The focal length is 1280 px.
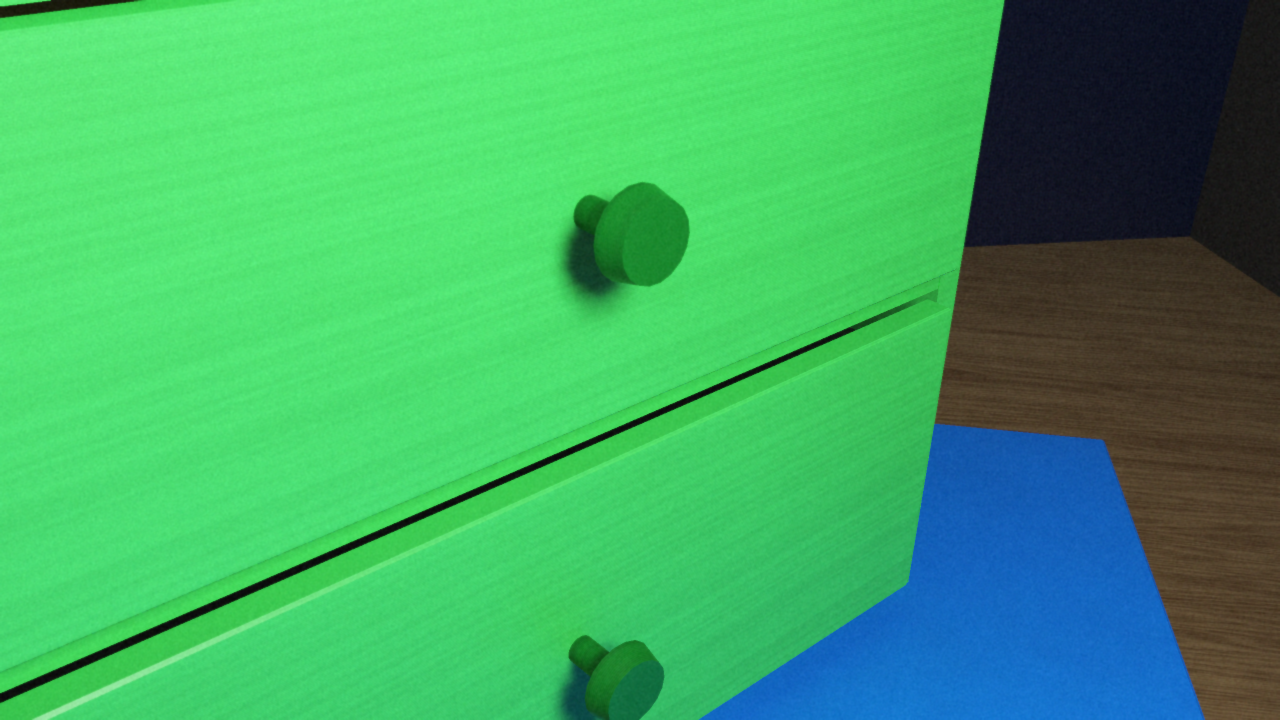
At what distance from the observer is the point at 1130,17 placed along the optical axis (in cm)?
295.2

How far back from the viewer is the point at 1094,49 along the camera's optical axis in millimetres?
2972

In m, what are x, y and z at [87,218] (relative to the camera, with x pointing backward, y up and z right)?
(-0.257, 0.028, -0.111)

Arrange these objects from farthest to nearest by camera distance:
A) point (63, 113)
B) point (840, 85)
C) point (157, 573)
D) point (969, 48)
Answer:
point (969, 48) > point (840, 85) > point (157, 573) > point (63, 113)

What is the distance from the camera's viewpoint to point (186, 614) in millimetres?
534

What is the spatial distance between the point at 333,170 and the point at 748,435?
198 mm

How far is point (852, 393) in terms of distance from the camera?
18.90 inches

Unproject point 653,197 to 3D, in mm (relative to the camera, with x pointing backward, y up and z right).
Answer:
(-329, 42, 3)

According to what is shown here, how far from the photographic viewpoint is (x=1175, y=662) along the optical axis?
555 mm

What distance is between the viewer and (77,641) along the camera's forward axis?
1.004ft

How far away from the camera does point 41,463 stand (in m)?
0.270

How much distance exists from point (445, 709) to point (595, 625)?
2.35 inches

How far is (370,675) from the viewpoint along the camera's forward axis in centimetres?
36.1

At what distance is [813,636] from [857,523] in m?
0.052

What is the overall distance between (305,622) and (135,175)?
0.432 feet

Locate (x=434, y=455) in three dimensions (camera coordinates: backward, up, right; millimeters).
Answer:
(-346, -26, -56)

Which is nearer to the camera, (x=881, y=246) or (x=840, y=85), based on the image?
(x=840, y=85)

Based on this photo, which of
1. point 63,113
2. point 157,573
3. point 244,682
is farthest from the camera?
point 244,682

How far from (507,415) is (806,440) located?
0.149m

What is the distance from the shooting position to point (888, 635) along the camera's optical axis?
1.850 feet

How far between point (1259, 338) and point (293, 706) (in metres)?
2.802

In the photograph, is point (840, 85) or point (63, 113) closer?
point (63, 113)
